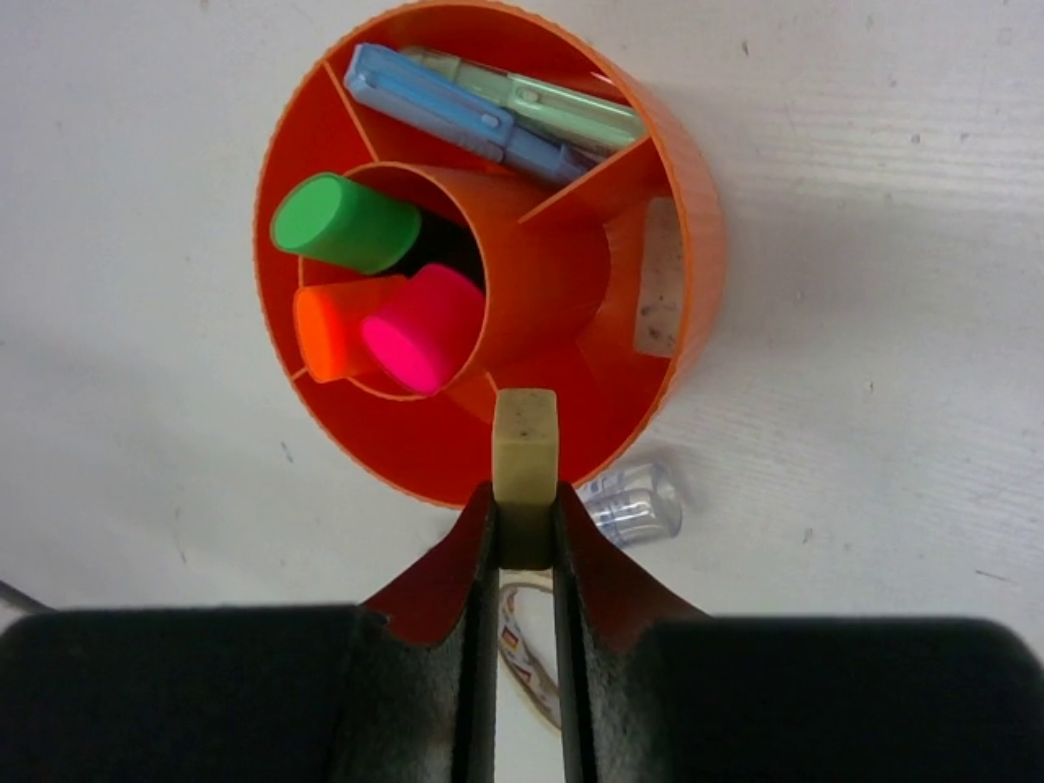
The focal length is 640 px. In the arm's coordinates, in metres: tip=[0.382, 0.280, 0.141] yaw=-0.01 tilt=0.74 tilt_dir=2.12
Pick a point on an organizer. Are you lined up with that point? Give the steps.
Organizer: at (563, 248)
Where the gripper would land if lowered straight down: (646, 390)
Gap right in the image ≈ -0.018 m
Gap up in the image ≈ 0.051 m
Image right, in the arm's axes = (cos(yaw), sin(yaw)) = (cos(-0.01), sin(-0.01)) = (1.000, -0.010)
Image up, in the arm's axes = (-sin(yaw), cos(yaw)) = (0.010, 1.000)
Move = gap right · image right + gap up · image up = -0.018 · (1.000, -0.010) + 0.051 · (0.010, 1.000) = (-0.017, 0.051) m
Goal = tip + move = (0.382, 0.280) + (-0.017, 0.051) = (0.365, 0.331) m
Length of the move = √((-0.017)² + 0.051²) = 0.054 m
Lined up (within 0.02 m)? 0.054 ≥ 0.02, so no
